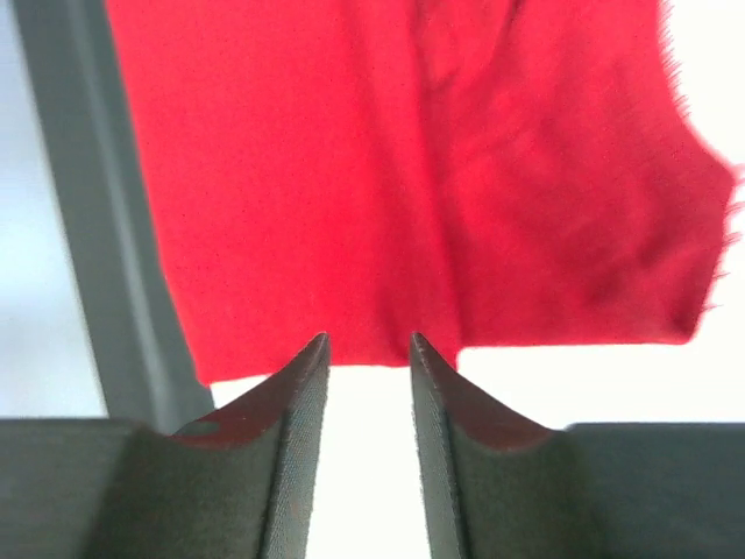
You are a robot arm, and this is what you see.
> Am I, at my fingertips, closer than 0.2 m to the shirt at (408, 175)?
yes
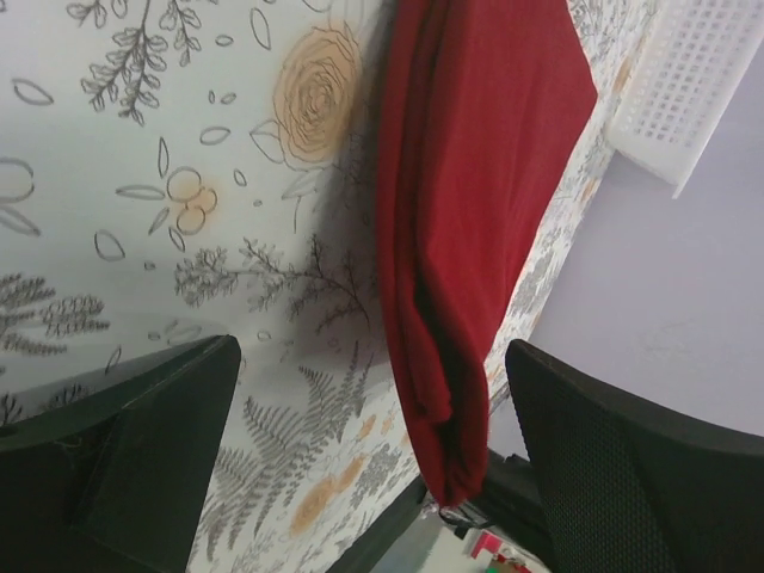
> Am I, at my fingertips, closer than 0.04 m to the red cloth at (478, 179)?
no
